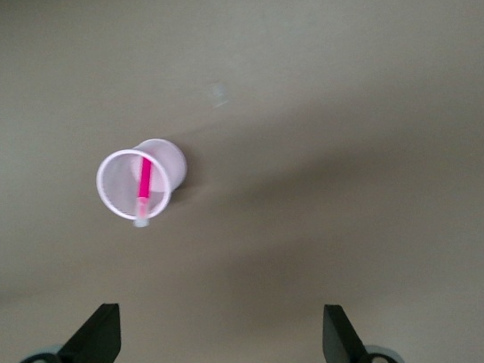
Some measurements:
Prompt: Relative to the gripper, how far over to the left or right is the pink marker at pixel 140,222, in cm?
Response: Left: 11.7 centimetres

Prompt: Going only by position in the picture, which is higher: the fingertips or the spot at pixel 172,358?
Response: The fingertips

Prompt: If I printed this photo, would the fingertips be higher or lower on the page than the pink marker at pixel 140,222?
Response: Lower

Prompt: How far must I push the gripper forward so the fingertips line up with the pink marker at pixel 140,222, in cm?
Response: 25.3 centimetres

